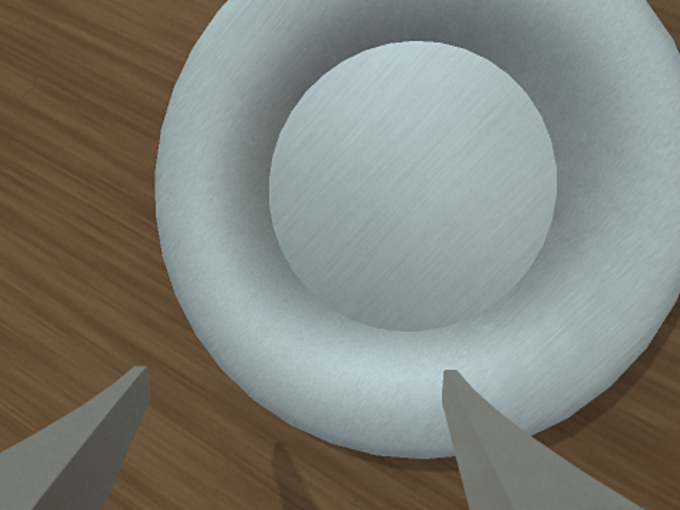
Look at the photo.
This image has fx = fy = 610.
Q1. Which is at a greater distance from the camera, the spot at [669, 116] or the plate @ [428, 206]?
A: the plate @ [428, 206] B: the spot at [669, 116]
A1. A

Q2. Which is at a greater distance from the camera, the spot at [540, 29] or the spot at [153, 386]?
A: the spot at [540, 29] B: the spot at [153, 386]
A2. B

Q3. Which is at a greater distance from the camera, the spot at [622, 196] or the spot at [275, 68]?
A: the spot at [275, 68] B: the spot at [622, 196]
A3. A

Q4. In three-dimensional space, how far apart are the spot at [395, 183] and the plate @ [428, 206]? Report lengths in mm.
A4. 11 millimetres

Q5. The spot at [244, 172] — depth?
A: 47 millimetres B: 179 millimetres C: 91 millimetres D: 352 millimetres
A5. B

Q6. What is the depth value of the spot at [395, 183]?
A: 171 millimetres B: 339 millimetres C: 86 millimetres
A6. A

